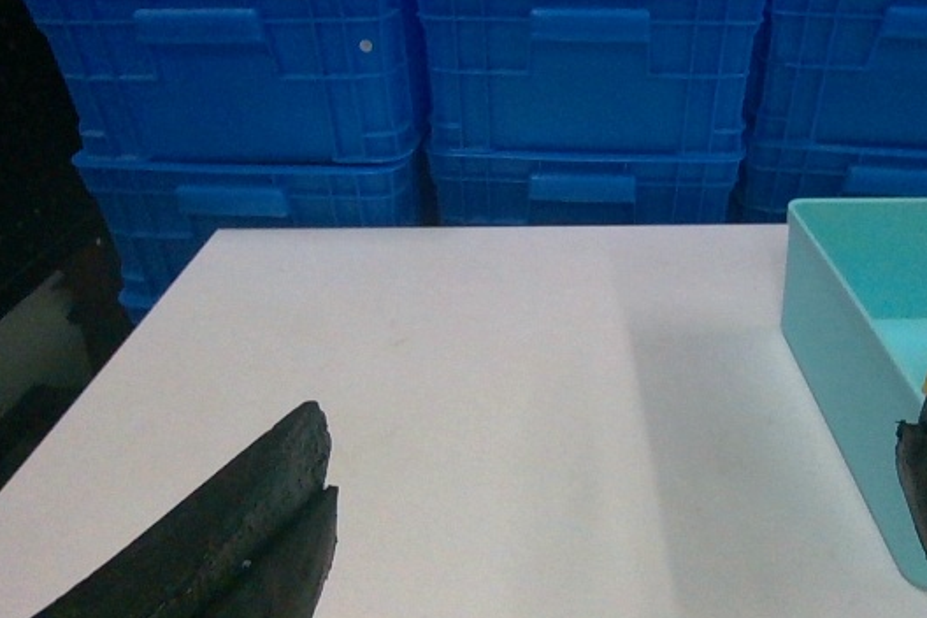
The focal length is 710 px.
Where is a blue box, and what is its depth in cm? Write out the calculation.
Pixel: (271, 44)
Edge pixels: (51, 46), (422, 46)
Apparent size = 422 - 51 = 371 px
Real size ≈ 30.9 cm
Depth = focal length * real size / apparent size = 710 * 30.9 / 371 = 59.1 cm
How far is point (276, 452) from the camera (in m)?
0.086
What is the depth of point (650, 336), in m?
0.517
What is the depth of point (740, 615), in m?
0.331
